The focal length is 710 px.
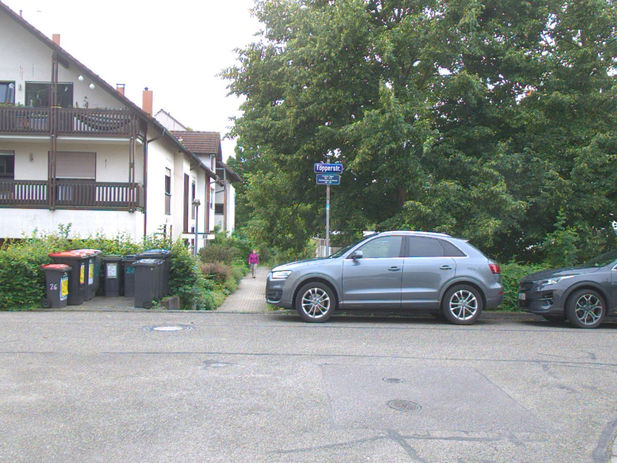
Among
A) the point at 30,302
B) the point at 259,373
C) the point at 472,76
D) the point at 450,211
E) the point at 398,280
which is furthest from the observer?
the point at 472,76

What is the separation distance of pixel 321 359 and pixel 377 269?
13.0 feet

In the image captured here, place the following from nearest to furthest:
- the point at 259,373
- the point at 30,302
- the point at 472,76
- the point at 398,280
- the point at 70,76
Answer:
the point at 259,373 < the point at 398,280 < the point at 30,302 < the point at 472,76 < the point at 70,76

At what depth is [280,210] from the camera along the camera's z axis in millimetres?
20841

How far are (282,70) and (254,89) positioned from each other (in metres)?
3.40

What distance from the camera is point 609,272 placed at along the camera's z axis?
1224 centimetres

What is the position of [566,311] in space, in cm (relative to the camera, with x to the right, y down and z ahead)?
(453, 133, 1241)

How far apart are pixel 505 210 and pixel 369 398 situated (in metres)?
9.93

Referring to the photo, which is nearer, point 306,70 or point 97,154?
point 306,70

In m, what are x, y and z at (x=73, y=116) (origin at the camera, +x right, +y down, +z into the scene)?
(-9.46, -4.42, 28.59)

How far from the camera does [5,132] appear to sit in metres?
28.2

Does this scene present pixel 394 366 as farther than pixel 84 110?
No

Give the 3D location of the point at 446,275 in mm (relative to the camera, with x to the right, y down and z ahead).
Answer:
(2413, 738, 12402)

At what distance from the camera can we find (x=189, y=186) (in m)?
41.1

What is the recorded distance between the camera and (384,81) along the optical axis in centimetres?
1652

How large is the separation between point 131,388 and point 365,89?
11.2 meters

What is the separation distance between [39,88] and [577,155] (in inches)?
948

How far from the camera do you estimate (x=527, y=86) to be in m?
17.0

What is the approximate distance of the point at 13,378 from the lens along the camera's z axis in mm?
7611

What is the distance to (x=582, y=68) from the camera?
1705cm

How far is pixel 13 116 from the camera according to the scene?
94.0ft

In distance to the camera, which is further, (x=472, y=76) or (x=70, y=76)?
(x=70, y=76)

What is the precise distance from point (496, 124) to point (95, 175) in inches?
720
